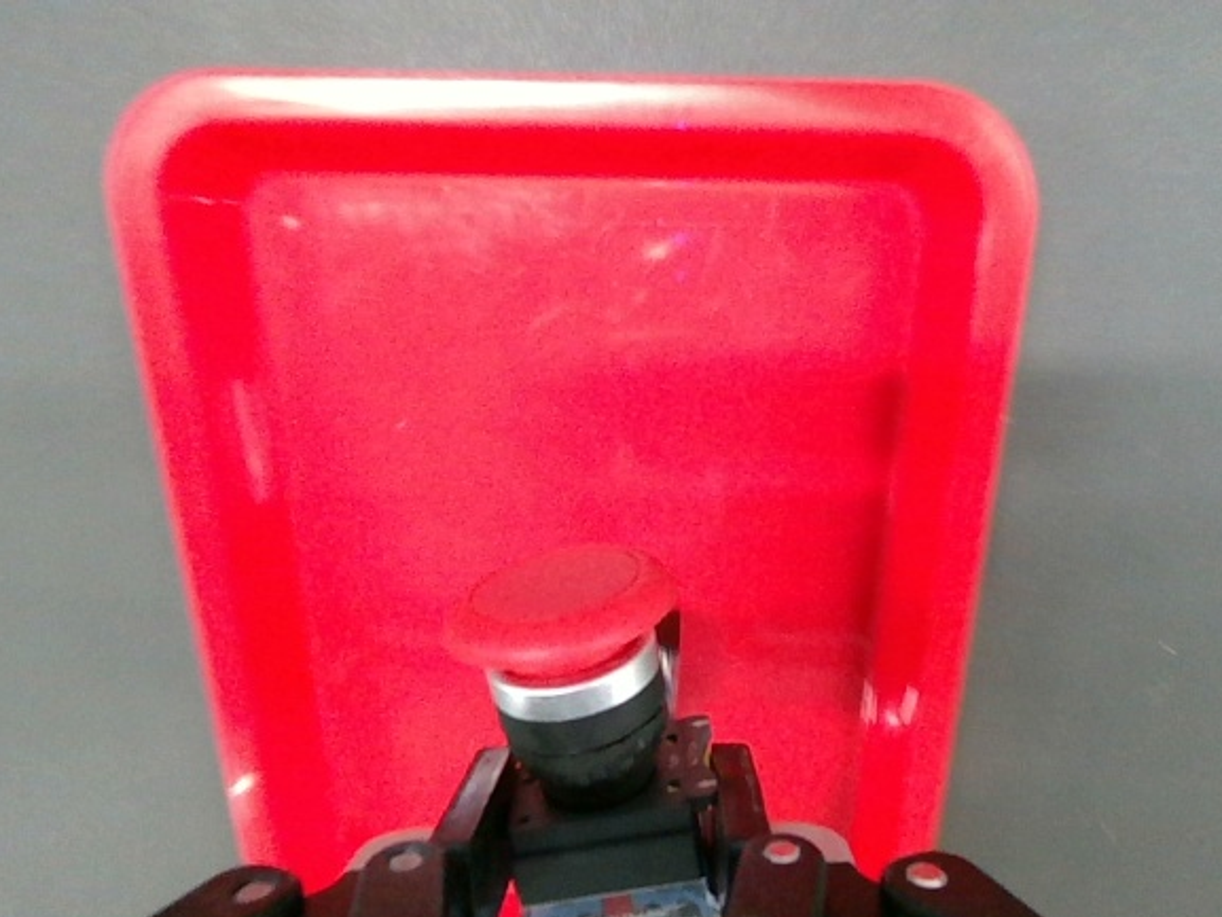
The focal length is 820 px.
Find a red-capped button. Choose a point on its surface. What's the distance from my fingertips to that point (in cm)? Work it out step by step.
Where the fingertips would meet: at (615, 827), depth: about 16.4 cm
Red-capped button: at (560, 613), depth: about 13.0 cm
Ahead = object depth - fingertip depth = 13.0 - 16.4 = -3.4 cm
Right of the fingertips: about -0.7 cm
Down from the fingertips: about -4.7 cm
Distance = sqrt(ahead^2 + right^2 + down^2) = sqrt((-3.4)^2 + (-0.7)^2 + (-4.7)^2) = 5.8 cm
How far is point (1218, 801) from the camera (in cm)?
32.9
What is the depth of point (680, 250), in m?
0.261
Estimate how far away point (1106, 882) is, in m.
0.345
